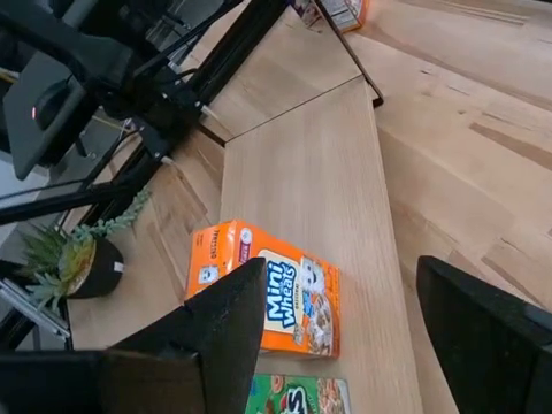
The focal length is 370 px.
Operator: What's the camera depth reading for point (458, 85)?
Robot: 35.9 centimeters
Operator: What's the camera depth reading for point (439, 290)?
Robot: 8.6 centimeters
Operator: What's the camera depth reading for point (284, 147)?
Robot: 41.7 centimeters
Operator: What's the camera depth reading for point (4, 142)?
Robot: 309.6 centimeters
Operator: What's the camera depth reading for point (79, 61)?
Robot: 50.9 centimeters
Operator: What's the camera depth reading for point (288, 167)?
Robot: 40.1 centimeters
Operator: depth from camera for point (152, 206)
Robot: 63.1 centimeters
